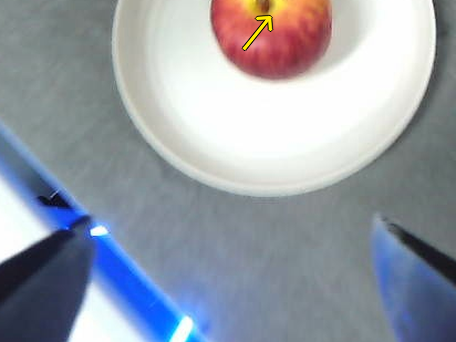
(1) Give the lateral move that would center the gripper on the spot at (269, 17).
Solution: 0.6 inches to the right
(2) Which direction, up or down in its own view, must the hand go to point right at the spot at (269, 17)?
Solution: Up
